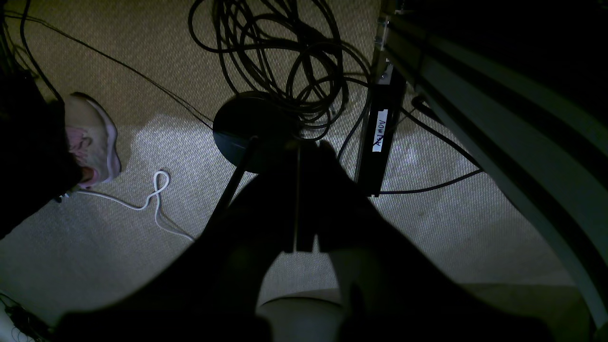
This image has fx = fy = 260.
longest dimension the white shoe
Use mm.
Answer: 295 millimetres
Can you estimate how wide the white shoe actually is? Use mm.
Answer: 153 millimetres
What distance separates the black labelled box at (379, 138) from the white shoe at (94, 138)? Use mm.
Answer: 882 millimetres
